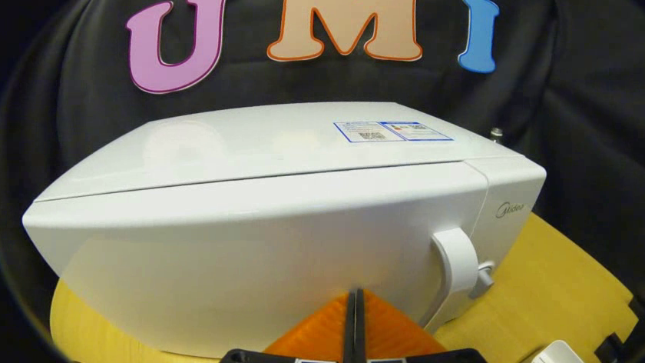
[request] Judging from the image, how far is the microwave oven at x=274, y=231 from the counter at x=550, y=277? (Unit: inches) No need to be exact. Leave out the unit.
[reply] 18
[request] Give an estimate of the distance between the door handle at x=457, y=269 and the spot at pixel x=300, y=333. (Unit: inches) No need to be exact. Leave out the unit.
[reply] 3
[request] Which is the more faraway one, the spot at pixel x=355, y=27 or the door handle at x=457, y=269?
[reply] spot at pixel x=355, y=27
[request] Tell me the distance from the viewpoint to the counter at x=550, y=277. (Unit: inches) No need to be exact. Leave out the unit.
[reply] 9
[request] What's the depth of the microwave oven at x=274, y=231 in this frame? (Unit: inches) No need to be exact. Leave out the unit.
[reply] 4
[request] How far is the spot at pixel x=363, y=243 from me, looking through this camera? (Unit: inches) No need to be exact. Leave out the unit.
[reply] 4
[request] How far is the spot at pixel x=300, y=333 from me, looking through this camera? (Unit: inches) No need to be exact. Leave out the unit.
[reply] 4
